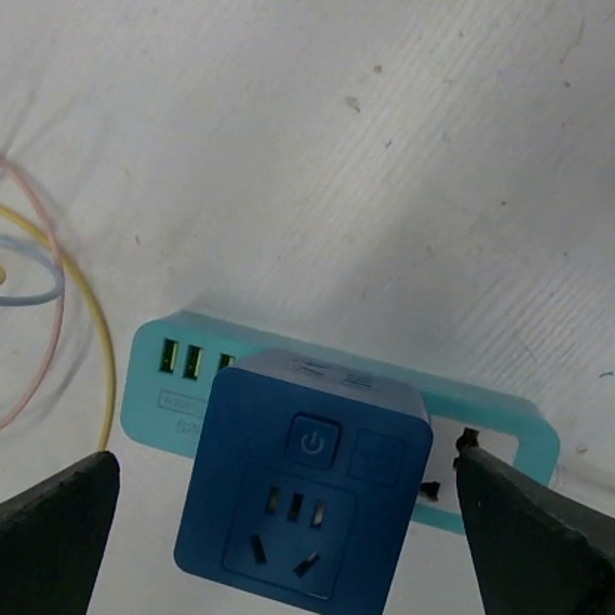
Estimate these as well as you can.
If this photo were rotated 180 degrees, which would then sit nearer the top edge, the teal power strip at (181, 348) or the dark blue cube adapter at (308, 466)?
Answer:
the dark blue cube adapter
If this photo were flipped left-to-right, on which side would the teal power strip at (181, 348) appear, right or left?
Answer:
right
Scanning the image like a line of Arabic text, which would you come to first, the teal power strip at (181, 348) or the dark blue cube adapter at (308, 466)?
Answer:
the dark blue cube adapter
